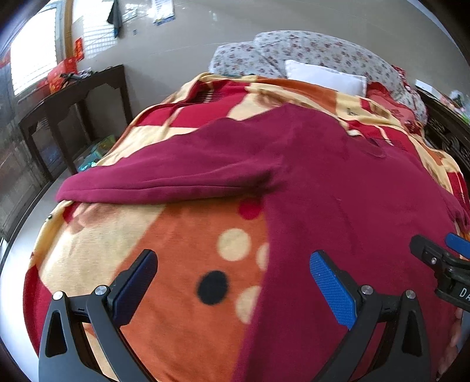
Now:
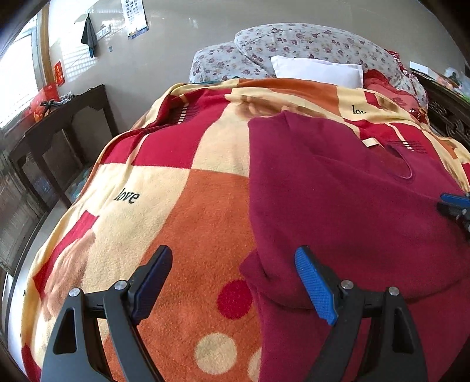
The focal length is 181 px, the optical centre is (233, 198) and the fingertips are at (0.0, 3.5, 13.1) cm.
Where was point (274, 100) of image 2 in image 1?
[284, 96]
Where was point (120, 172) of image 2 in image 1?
[157, 131]
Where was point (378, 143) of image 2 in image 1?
[361, 135]
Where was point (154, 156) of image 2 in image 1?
[189, 122]
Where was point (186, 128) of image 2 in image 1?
[214, 106]
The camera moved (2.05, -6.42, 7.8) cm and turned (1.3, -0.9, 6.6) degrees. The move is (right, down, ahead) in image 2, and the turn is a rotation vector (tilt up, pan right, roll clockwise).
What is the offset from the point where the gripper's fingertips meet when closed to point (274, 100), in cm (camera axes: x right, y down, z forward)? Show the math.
In image 1: (284, 96)
Lens distortion: too large to triangulate
Estimated depth: about 28.2 cm
Right of the camera: about 7.2 cm
Down from the camera: about -17.2 cm
Offset = (right, down, depth) - fingertips = (7.2, -17.2, 28.2) - (0.0, 3.5, 13.1) = (7.2, -20.7, 15.1) cm
If I closed now, would that point be between the fingertips? no
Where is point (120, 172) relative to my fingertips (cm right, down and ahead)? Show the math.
In image 1: (157, 131)
Lens distortion: too large to triangulate
Estimated depth: about 24.6 cm
Right of the camera: about -18.1 cm
Down from the camera: about -4.1 cm
Offset = (right, down, depth) - fingertips = (-18.1, -4.1, 24.6) - (0.0, 3.5, 13.1) = (-18.1, -7.6, 11.5) cm
If I closed now, would that point be between the fingertips? no
